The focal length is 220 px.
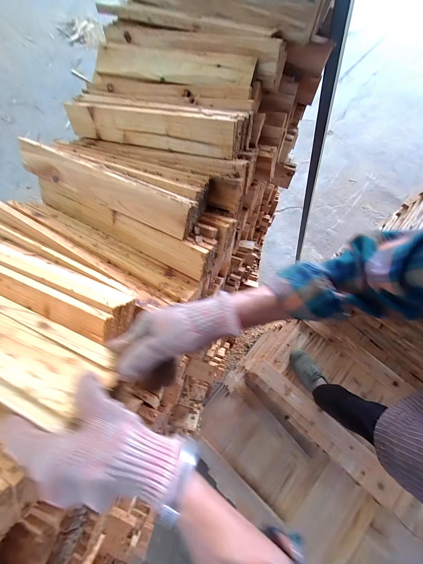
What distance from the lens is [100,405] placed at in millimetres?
201

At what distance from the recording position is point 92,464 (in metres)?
0.174

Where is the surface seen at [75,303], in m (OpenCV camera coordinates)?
(-0.219, 0.035, 0.351)

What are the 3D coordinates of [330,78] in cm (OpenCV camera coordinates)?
(39.1, -66.7, 71.3)

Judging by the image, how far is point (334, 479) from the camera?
3.623ft

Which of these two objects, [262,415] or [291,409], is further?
[262,415]

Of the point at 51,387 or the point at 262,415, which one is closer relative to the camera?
the point at 51,387

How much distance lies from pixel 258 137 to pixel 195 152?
16.8 centimetres

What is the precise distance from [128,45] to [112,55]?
2.10 inches

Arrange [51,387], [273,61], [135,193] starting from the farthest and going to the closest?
1. [273,61]
2. [135,193]
3. [51,387]

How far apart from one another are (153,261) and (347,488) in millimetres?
1487

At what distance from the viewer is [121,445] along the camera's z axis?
184 mm

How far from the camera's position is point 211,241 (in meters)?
0.477

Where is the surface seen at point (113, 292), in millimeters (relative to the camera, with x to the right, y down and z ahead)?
(-177, 20, 395)

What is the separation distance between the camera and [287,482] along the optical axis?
1106 millimetres

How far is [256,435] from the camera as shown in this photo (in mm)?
1186

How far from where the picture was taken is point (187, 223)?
1.460 ft

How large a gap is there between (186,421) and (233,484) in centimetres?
60.7

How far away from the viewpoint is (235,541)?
17.2 cm

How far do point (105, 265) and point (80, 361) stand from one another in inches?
9.90

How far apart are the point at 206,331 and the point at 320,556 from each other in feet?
5.092

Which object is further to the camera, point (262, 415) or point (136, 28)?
point (262, 415)

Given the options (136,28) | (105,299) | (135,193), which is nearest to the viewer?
(105,299)
